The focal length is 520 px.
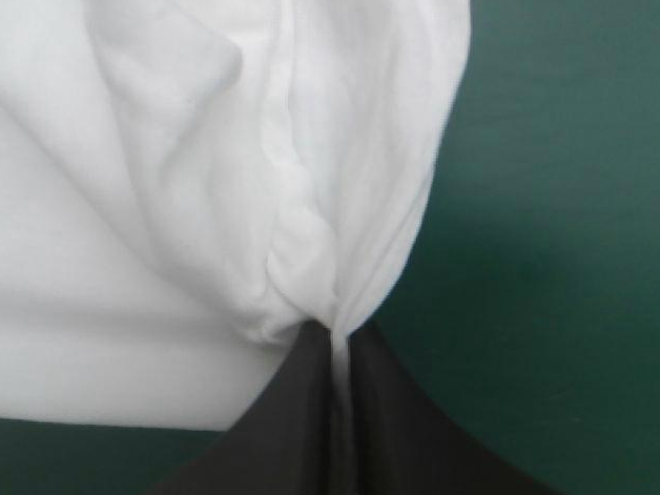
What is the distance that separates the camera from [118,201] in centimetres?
12.4

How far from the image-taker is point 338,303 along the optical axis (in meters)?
0.119

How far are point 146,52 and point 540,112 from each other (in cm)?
9.2

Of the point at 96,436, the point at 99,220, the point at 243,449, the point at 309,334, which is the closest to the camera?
the point at 243,449

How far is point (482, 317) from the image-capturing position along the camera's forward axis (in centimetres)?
14.2

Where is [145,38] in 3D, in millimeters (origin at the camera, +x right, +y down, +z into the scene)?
(-41, -46, 113)

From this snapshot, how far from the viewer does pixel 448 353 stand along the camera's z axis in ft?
0.479

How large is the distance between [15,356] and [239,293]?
68 millimetres

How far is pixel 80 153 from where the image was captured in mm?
121

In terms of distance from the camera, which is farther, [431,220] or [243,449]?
[431,220]

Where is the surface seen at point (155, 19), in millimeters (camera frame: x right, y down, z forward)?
(-38, -50, 112)

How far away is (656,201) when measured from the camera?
0.419 feet

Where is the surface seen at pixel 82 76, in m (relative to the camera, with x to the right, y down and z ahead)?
(-0.056, -0.039, 0.117)

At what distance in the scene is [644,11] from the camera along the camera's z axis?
114 mm

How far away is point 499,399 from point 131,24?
0.134 metres

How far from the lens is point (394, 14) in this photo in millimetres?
109

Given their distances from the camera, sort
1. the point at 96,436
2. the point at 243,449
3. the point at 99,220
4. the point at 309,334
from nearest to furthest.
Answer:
the point at 243,449, the point at 309,334, the point at 99,220, the point at 96,436

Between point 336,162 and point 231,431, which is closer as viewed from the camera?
point 231,431

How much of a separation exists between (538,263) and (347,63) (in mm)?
70

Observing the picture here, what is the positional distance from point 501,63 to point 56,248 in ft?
0.385

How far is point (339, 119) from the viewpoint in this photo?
119mm

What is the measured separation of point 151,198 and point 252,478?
0.075m
